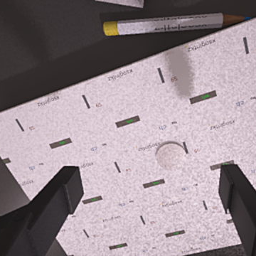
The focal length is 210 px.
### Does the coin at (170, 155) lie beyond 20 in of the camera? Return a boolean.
false

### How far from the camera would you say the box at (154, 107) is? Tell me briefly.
That's 6.4 in.

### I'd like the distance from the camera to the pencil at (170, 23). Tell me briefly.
6.0 in.

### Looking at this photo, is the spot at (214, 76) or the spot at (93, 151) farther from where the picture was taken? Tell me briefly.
It's the spot at (93, 151).

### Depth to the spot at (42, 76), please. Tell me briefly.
Somewhere near 7.7 in.

